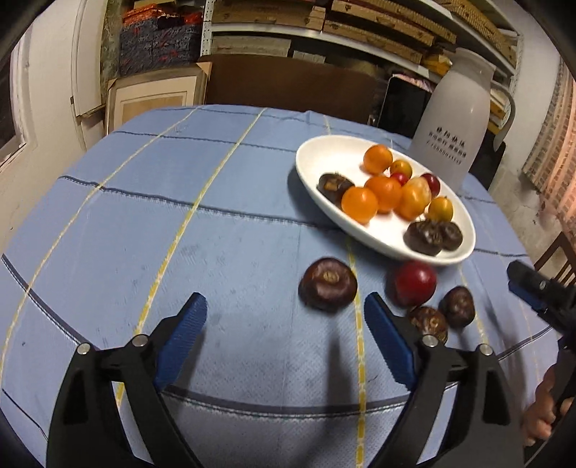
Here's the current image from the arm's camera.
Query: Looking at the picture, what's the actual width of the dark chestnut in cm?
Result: 4.1 centimetres
